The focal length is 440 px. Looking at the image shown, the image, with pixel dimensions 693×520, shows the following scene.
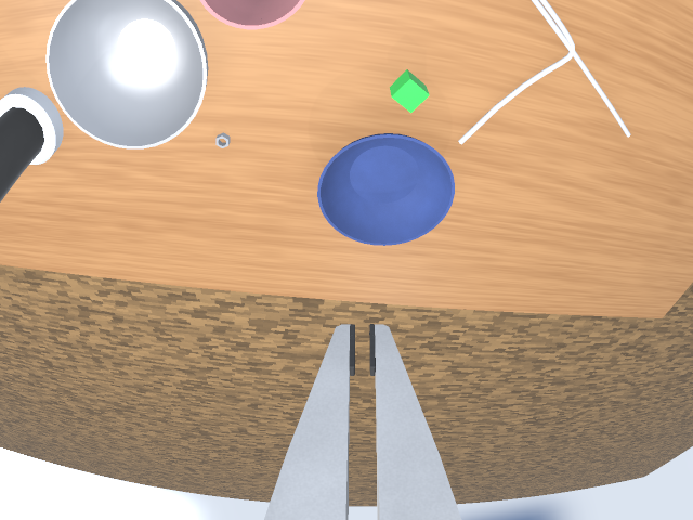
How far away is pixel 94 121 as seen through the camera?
1.127 feet

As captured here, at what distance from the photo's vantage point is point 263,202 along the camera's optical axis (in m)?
0.470

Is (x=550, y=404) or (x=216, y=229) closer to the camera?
(x=216, y=229)

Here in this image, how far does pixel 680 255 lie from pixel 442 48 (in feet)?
1.595

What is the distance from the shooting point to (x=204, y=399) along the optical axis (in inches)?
88.05

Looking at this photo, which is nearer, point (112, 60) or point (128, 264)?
point (112, 60)

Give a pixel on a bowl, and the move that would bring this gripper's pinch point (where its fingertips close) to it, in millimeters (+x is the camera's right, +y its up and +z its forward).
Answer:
(386,190), offset (36, 96, 311)

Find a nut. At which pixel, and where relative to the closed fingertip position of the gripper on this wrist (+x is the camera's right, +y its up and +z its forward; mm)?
(221, 143), offset (-130, 138, 271)

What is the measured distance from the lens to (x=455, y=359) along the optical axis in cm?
192.5

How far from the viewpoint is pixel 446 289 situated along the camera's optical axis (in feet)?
1.877

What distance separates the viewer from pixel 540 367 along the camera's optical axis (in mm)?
2015

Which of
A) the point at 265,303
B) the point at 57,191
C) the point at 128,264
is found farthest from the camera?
the point at 265,303

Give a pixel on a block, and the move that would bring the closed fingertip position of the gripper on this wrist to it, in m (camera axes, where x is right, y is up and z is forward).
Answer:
(408, 91), offset (0.048, 0.167, 0.212)

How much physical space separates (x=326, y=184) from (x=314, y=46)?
5.29 inches

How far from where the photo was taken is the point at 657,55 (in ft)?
1.073

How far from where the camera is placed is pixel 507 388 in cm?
215.5

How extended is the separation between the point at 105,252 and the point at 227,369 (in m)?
1.587

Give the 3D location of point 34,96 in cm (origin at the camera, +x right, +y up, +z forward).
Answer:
(-32.1, 16.6, 34.9)

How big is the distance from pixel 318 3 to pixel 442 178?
202mm

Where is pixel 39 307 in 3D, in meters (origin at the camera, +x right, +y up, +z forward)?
(-1.434, -0.219, 1.696)
